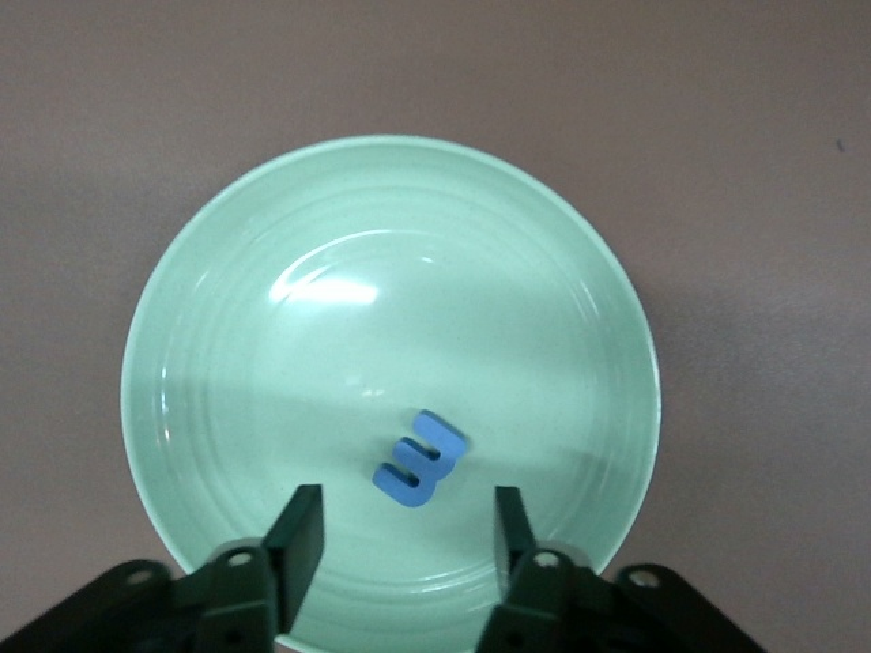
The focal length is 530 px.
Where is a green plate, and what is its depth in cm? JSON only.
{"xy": [373, 279], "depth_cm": 21.2}
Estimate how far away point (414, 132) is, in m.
0.21
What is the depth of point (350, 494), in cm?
21.8
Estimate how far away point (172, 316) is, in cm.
19.8
